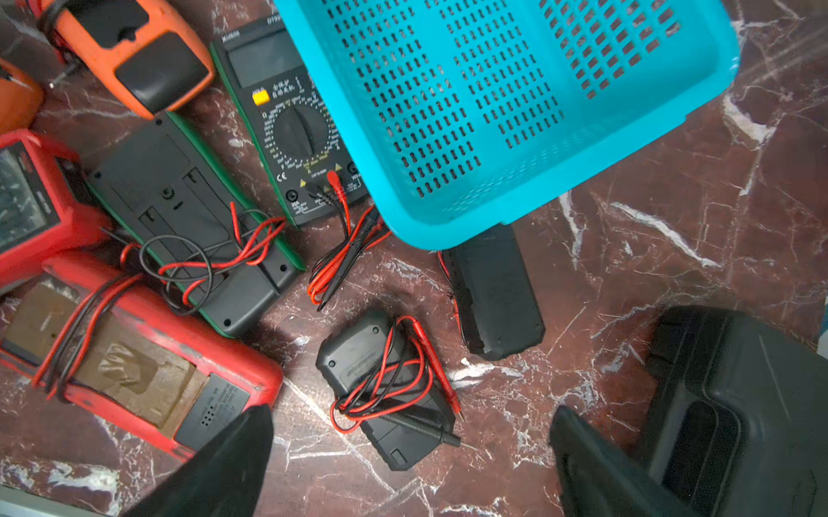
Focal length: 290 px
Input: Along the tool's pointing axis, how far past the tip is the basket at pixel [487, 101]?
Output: About 26.1 centimeters, forward only.
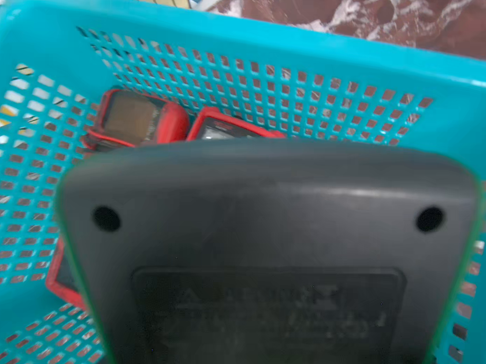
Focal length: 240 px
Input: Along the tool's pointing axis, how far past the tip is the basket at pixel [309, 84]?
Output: About 11.0 centimeters, forward only.
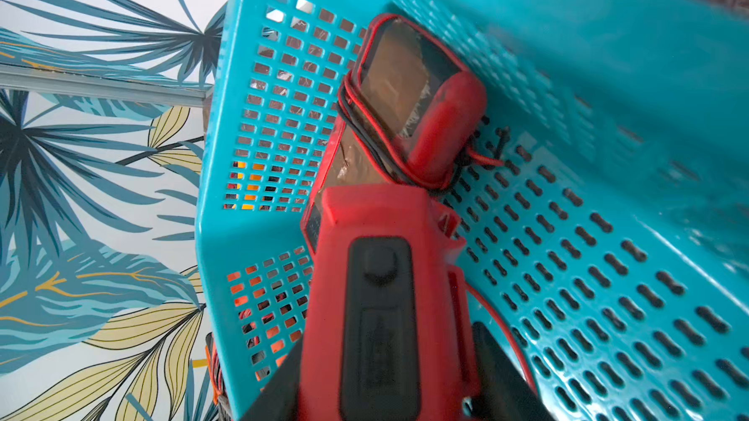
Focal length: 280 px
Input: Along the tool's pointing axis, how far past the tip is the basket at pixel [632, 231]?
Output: About 3.6 centimeters, forward only.
